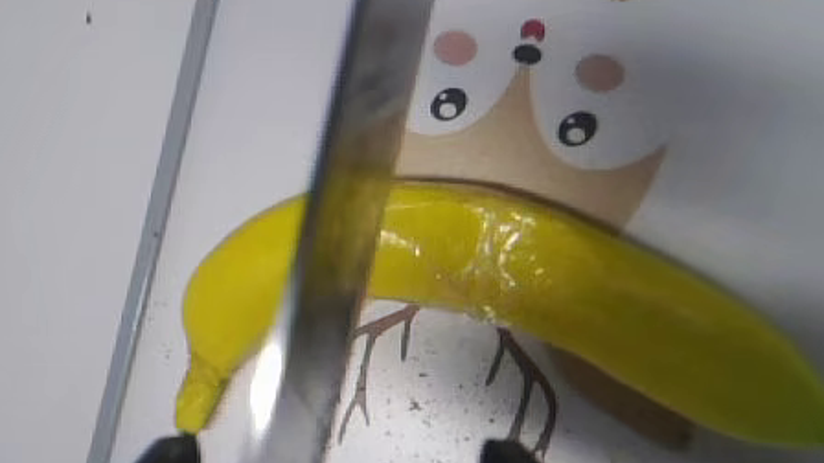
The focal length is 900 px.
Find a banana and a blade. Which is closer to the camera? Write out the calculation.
Banana: pixel (510, 259), depth ≈ 23.9 cm
Blade: pixel (298, 377), depth ≈ 28.8 cm
Compare the depths: 23.9 < 28.8
Answer: banana
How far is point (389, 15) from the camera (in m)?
0.281
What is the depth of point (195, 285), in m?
0.271
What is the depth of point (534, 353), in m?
0.268
